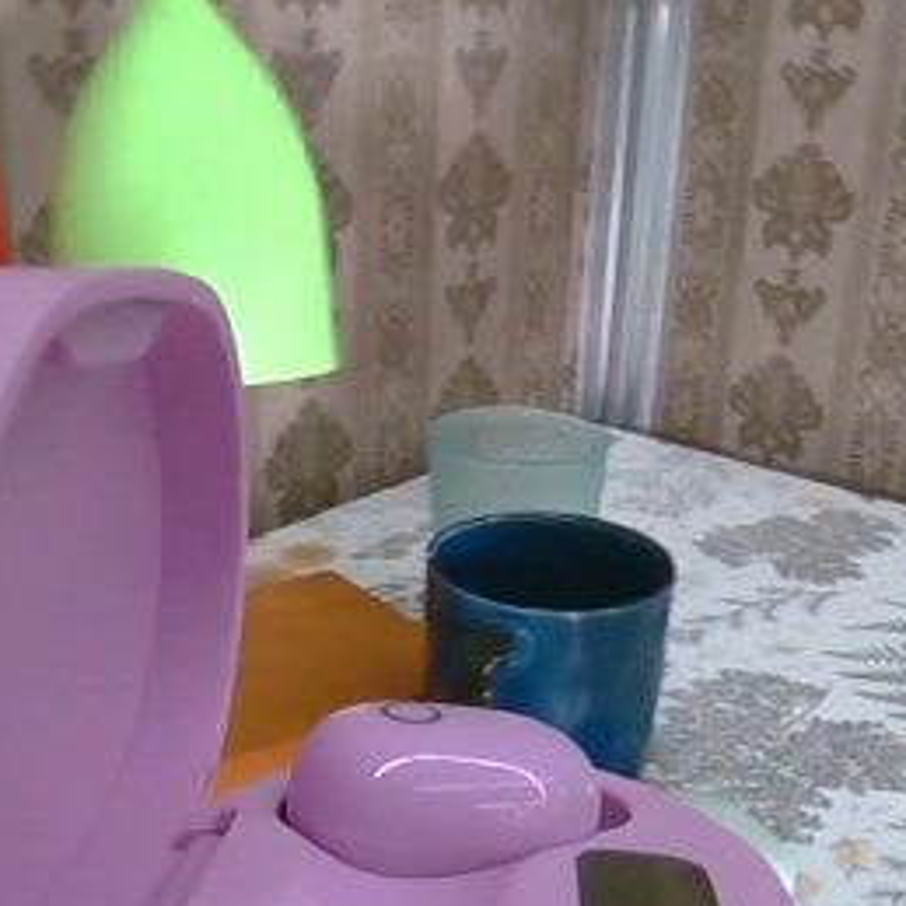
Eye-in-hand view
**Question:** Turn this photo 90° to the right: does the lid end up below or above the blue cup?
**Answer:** above

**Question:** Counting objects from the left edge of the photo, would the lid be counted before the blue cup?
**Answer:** yes

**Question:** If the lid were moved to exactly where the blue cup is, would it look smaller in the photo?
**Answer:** yes

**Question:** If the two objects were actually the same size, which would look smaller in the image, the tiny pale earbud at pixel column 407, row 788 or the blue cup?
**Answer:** the blue cup

